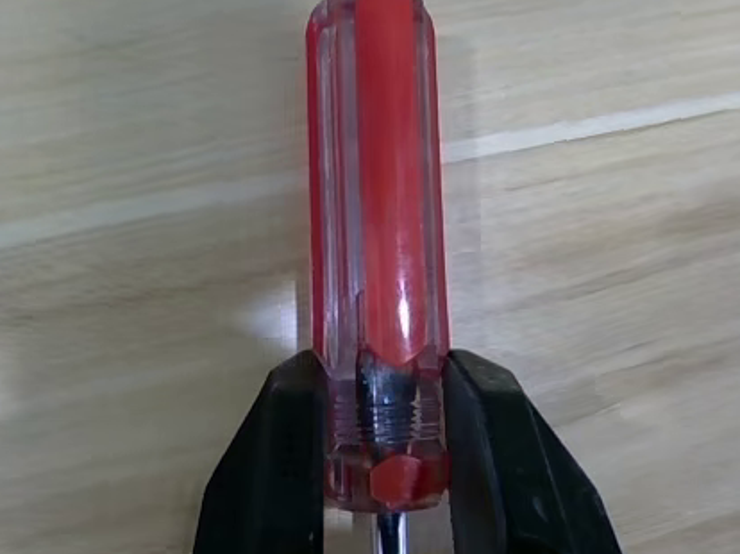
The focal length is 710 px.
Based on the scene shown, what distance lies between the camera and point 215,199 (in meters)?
0.129

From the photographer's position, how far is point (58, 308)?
120 millimetres

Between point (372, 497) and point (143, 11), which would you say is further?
point (143, 11)

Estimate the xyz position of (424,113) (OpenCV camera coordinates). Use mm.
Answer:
(8, -26, 115)

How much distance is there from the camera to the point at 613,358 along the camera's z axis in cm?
13.6

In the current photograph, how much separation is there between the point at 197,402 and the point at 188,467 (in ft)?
0.037

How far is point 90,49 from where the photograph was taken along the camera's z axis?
130 millimetres

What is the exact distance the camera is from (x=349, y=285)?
112 mm

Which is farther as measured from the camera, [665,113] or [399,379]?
[665,113]

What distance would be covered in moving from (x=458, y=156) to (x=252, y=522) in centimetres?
8.5

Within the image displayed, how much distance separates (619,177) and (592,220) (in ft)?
0.035

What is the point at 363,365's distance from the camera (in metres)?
0.109

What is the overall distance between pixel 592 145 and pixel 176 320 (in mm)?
87

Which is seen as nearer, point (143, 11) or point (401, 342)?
point (401, 342)

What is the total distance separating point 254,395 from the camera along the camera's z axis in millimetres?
124

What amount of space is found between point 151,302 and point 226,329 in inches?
0.55

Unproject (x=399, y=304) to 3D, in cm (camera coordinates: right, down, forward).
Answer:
(0.4, 0.4, 11.0)

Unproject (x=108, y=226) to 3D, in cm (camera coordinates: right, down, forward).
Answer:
(-4.7, -0.9, 12.4)

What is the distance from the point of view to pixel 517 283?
135mm

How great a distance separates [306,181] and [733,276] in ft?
0.283

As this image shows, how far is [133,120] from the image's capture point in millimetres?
129
